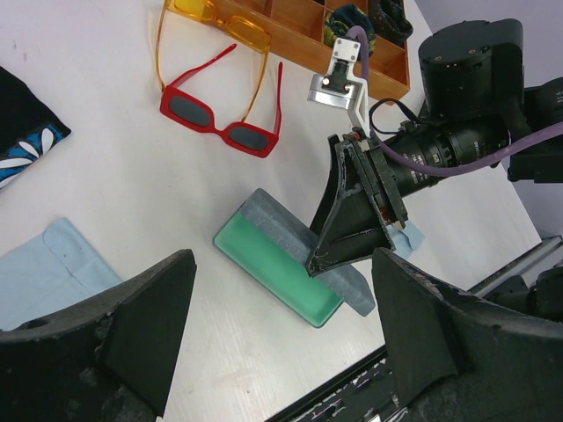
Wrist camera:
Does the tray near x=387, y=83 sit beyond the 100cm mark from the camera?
no
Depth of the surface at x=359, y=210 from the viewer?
28.9cm
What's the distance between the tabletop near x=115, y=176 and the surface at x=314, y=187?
24.6cm
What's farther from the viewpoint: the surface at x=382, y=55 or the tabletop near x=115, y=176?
the surface at x=382, y=55
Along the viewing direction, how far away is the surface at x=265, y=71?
50.2cm
